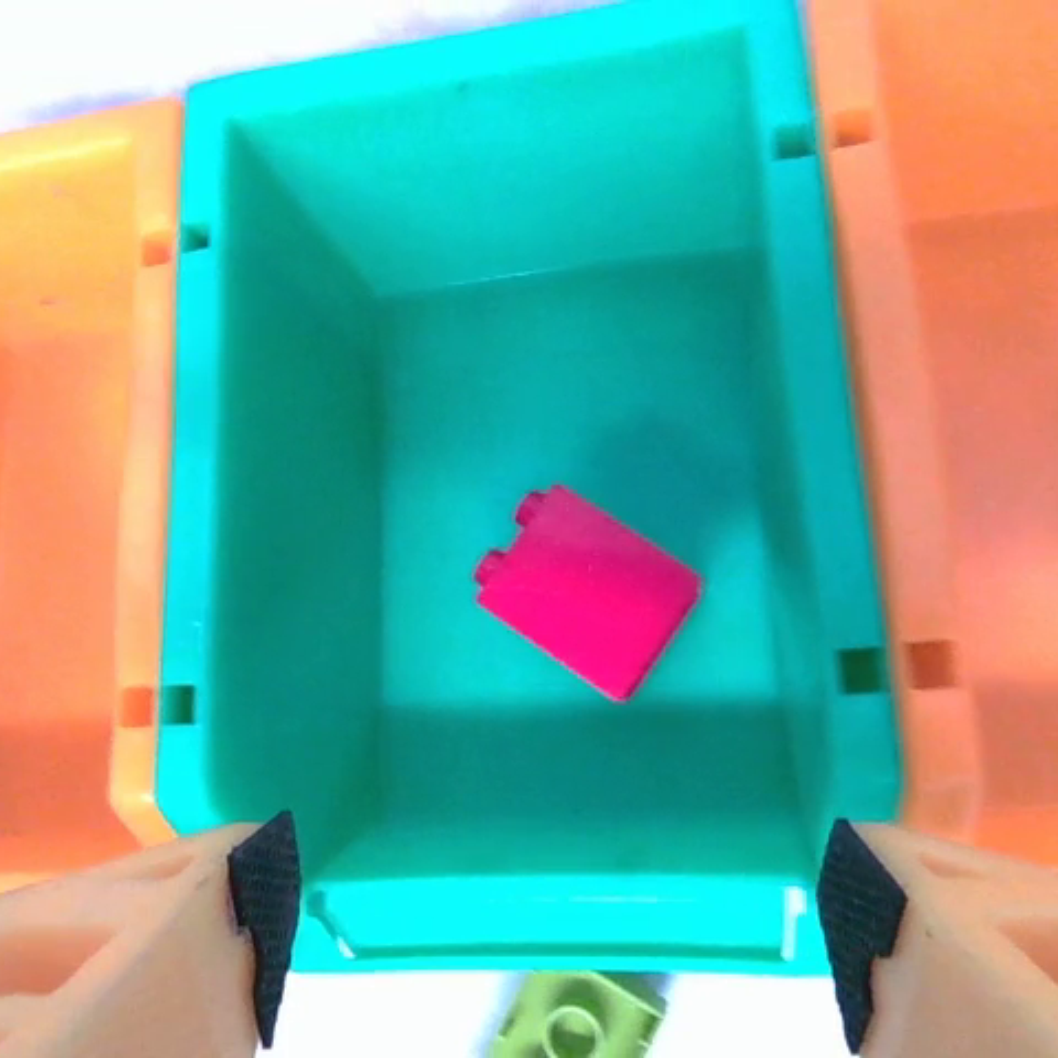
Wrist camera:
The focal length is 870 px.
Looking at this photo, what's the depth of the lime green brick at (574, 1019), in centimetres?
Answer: 19.2
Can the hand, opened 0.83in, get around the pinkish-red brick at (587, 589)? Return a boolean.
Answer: False
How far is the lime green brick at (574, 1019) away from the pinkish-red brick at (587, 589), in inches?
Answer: 3.9
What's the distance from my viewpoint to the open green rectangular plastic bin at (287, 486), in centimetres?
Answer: 18.4
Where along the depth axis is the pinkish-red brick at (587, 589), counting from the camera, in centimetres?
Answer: 17.8
